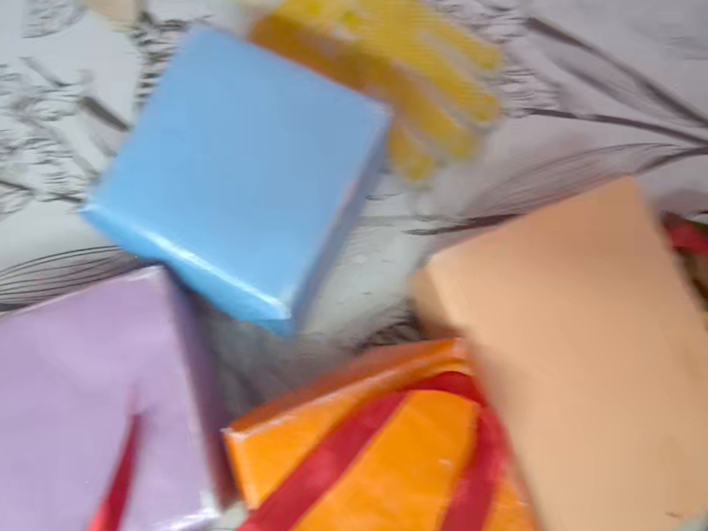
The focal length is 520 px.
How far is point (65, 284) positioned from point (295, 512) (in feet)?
0.721

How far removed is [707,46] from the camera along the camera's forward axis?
43.0 cm

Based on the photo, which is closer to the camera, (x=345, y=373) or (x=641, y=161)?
(x=345, y=373)

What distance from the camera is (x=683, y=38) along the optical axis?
0.430m

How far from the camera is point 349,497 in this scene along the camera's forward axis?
25.9cm

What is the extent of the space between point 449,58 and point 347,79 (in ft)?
0.245

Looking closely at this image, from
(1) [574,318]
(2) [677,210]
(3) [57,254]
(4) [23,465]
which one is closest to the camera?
(4) [23,465]

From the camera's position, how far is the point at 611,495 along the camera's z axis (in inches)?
11.35

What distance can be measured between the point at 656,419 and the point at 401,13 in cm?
29.7

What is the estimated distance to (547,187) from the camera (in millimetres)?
394

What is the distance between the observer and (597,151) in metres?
0.403

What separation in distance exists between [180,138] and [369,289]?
0.506 feet

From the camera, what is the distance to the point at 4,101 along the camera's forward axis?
14.43 inches

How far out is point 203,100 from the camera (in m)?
0.297

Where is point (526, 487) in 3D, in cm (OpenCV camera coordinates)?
(8.6, 10.7, 28.4)

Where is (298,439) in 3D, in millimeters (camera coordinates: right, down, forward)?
(-30, 82, 262)

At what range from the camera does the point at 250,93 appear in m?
0.301

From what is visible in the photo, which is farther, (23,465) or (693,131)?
(693,131)

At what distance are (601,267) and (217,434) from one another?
0.229m

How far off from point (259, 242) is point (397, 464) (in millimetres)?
128

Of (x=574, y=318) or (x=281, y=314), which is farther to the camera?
(x=574, y=318)

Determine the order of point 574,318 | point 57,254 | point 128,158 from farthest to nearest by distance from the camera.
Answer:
point 57,254 > point 574,318 > point 128,158

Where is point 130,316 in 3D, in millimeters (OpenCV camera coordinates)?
(-122, 26, 267)
